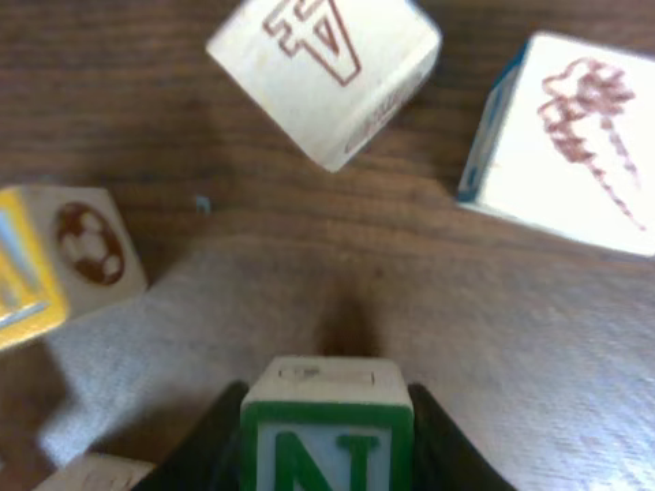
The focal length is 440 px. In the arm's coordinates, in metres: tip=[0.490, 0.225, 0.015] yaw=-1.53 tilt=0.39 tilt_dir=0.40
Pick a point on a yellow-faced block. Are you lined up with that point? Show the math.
Yellow-faced block: pixel (22, 261)
Spot straight below the gripper: (322, 406)
Gap right in the image ~ -0.060 m
Gap up in the image ~ 0.031 m
Image right, in the arm's axes = (cos(yaw), sin(yaw)) = (cos(-1.53), sin(-1.53)) = (0.041, -0.999)
Image up, in the arm's axes = (-sin(yaw), cos(yaw)) = (0.999, 0.041)
Move = gap right * image right + gap up * image up = -0.060 * (0.041, -0.999) + 0.031 * (0.999, 0.041) = (0.029, 0.061) m
Goal = tip + move = (0.490, 0.225) + (0.029, 0.061) = (0.519, 0.286) m
Length of the move = sqrt(0.029**2 + 0.061**2) = 0.068 m
Lined up (within 0.02 m)? 0.068 >= 0.02, so no
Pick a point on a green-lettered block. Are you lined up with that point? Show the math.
Green-lettered block: pixel (325, 413)
Spot straight below the gripper: (322, 406)
Gap right in the image ~ 0.004 m
Gap up in the image ~ 0.009 m
Image right, in the arm's axes = (cos(yaw), sin(yaw)) = (cos(-1.53), sin(-1.53)) = (0.041, -0.999)
Image up, in the arm's axes = (-sin(yaw), cos(yaw)) = (0.999, 0.041)
Move = gap right * image right + gap up * image up = 0.004 * (0.041, -0.999) + 0.009 * (0.999, 0.041) = (0.009, -0.004) m
Goal = tip + move = (0.490, 0.225) + (0.009, -0.004) = (0.499, 0.221) m
Length of the move = sqrt(0.009**2 + (-0.004)**2) = 0.010 m
Lined up (within 0.02 m)? 0.010 < 0.02, so yes
